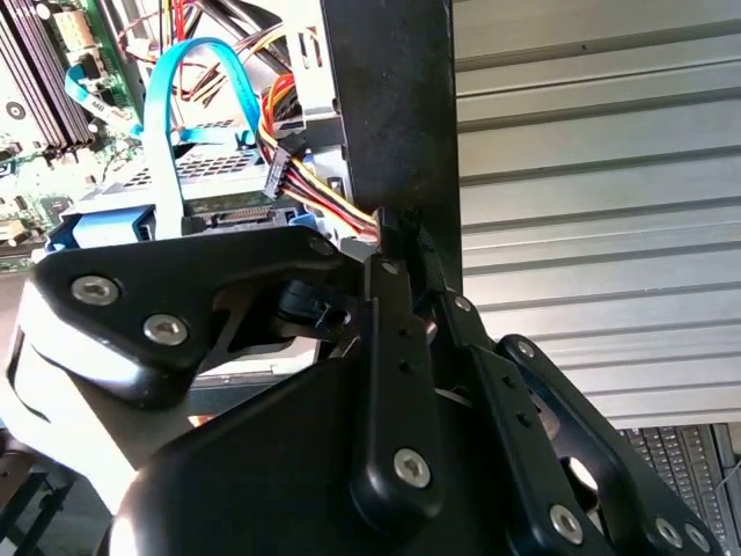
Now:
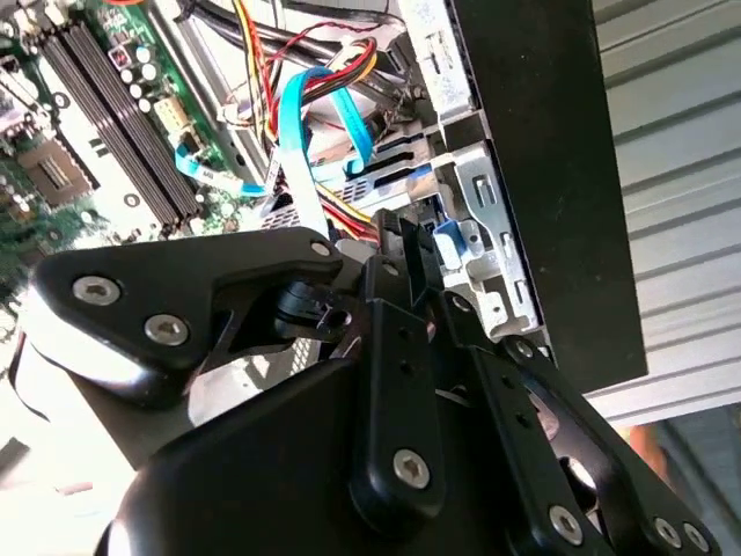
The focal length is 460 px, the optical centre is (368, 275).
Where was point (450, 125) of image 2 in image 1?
[313, 122]
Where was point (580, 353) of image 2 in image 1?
hidden
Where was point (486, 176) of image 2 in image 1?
[342, 180]
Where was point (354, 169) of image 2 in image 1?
[248, 140]
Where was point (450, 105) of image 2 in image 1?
[315, 103]
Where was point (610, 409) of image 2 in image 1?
hidden
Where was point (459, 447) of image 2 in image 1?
on the gripper
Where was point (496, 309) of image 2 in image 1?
hidden
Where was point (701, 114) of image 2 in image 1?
[592, 171]
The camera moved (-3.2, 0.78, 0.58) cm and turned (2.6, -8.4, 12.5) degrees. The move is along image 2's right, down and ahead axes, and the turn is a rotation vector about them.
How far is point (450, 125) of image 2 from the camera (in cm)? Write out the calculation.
Match in image 1: (313, 122)
Lens distortion: small
Without the rotation = (313, 122) rotated by (-2.6, 8.4, -12.5) degrees = (352, 154)
Shift in x = 352 - 450 = -98 px
Pixels from centre = 352 - 368 = -16 px
Depth = (focal length * move right - pixels from centre * move ahead) / shift = (460 * (-3.2) - (-16) * 0.58) / (-98) = (-1472 - (-9.28)) / (-98) = -1462.72 / (-98) = 14.9 cm
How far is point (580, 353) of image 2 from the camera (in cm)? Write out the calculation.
Match in image 1: hidden, so can't triangulate
Depth ~ 18.6 cm
